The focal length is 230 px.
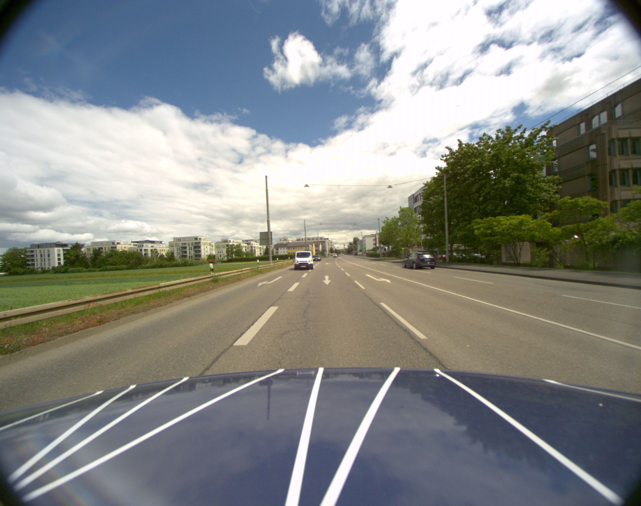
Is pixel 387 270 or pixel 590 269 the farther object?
pixel 387 270

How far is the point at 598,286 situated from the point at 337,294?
34.7ft

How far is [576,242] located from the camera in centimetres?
1524

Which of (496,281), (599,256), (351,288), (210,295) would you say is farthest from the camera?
(599,256)

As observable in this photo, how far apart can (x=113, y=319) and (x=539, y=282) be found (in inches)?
667

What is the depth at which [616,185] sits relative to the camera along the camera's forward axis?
72.3 feet

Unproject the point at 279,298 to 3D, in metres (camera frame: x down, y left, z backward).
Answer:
(1.68, 1.67, -8.86)

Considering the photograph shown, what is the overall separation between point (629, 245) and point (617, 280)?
537 centimetres

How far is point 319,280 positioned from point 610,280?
44.1ft

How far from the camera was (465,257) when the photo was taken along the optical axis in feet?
78.5

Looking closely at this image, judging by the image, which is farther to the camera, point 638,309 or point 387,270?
point 387,270

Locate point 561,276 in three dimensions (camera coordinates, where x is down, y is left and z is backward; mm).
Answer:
(1082, -12464, -11705)

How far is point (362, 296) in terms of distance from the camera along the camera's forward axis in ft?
28.4

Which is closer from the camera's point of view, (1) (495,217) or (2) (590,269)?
(2) (590,269)

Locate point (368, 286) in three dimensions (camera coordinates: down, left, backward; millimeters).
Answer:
(1549, -2291, -11129)

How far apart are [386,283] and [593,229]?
514 inches

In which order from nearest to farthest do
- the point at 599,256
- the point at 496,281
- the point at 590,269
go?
1. the point at 496,281
2. the point at 590,269
3. the point at 599,256

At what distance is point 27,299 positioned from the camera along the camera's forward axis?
56.7 ft

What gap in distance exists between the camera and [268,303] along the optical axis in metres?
7.95

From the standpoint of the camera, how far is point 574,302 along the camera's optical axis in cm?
689

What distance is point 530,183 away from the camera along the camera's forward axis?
71.8 ft

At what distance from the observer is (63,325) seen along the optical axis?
16.1 feet

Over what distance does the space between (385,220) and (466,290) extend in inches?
1495
